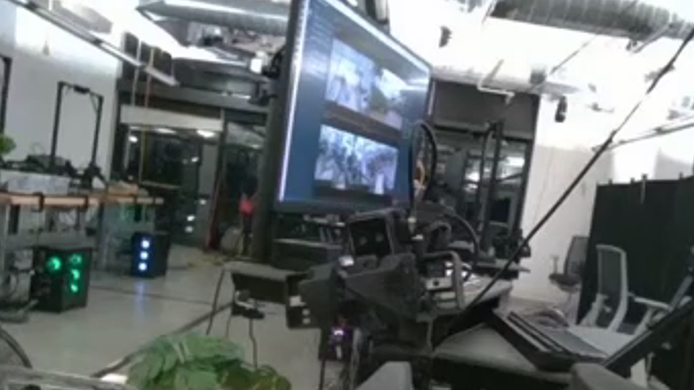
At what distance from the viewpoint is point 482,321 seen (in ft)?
4.483

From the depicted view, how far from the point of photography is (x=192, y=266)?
20.559 ft

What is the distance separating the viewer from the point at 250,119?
628.3 centimetres

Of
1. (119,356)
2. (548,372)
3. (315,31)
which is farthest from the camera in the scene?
(119,356)

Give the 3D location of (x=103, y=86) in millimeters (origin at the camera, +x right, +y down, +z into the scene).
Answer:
(-2132, -933, 6264)

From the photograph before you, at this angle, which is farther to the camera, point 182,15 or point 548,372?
point 182,15

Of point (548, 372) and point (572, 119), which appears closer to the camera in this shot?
point (548, 372)

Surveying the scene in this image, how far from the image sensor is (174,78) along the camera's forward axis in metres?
6.298

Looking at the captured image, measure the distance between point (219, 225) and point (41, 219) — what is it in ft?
4.902

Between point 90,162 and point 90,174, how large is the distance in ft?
0.750

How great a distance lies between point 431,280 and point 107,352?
3831mm

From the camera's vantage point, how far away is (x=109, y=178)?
241.66 inches

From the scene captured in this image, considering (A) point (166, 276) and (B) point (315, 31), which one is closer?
(B) point (315, 31)

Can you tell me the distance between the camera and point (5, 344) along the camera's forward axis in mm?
2517

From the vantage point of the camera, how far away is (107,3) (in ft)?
19.539

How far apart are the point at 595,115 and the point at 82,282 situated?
14.355 feet

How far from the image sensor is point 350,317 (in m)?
0.618

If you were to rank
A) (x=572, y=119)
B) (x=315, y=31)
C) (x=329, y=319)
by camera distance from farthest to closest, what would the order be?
(x=572, y=119)
(x=315, y=31)
(x=329, y=319)

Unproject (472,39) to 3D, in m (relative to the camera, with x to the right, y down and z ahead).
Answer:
(1.049, -1.267, 5.537)

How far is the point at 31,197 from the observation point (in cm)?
493.3

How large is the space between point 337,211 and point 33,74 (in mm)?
5299

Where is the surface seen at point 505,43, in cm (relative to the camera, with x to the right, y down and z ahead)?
(131.6, -123.6, 550.2)

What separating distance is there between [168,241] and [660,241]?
4261 mm
